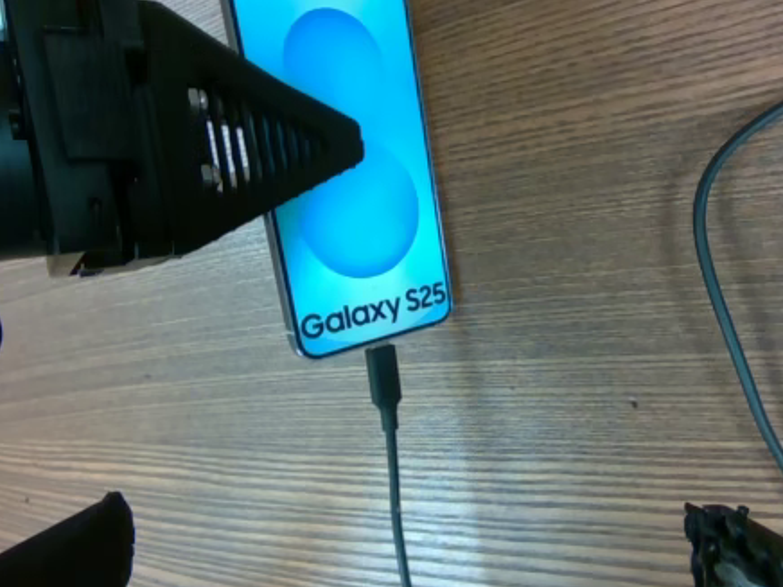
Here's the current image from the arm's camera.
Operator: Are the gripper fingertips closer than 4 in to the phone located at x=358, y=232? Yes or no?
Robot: No
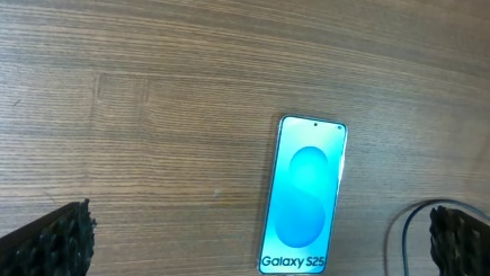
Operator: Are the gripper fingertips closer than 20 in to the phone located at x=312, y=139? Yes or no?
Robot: Yes
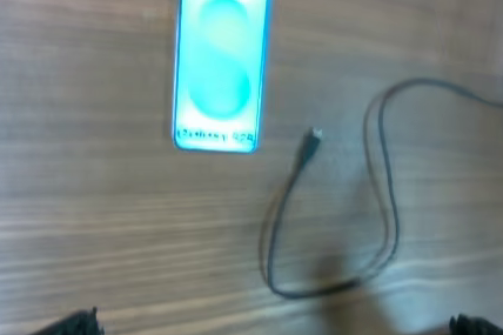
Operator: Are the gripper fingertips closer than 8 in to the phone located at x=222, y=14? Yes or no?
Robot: No
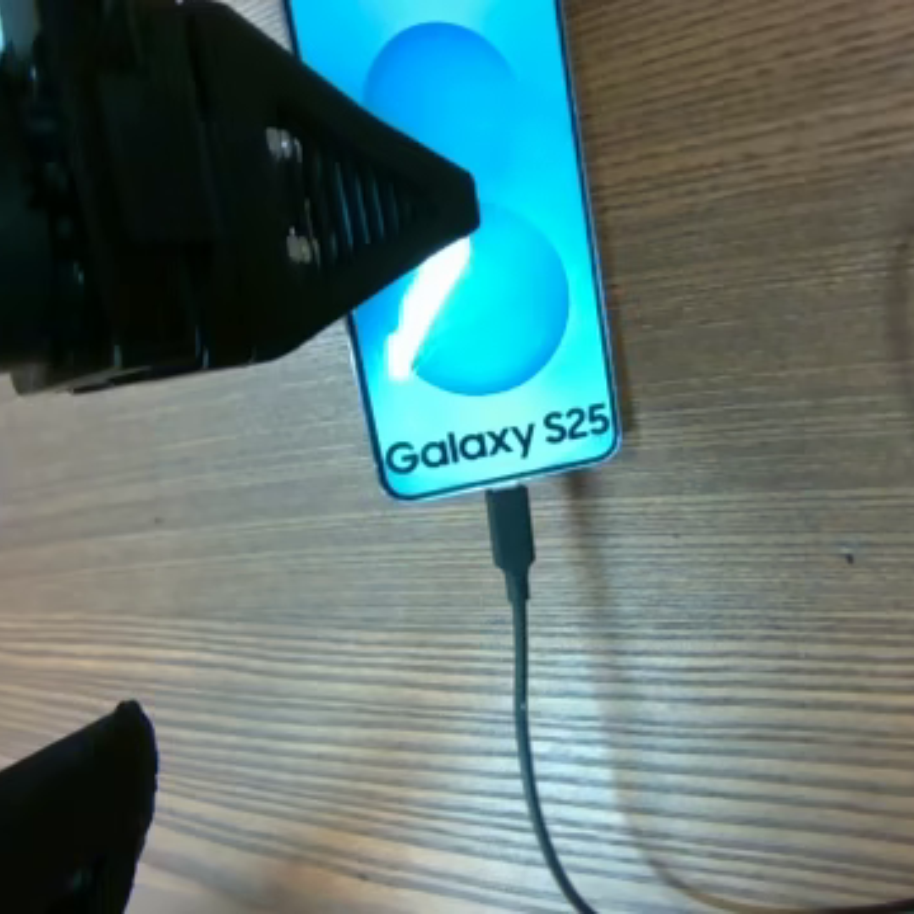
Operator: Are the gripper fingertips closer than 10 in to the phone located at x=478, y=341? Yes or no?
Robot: Yes
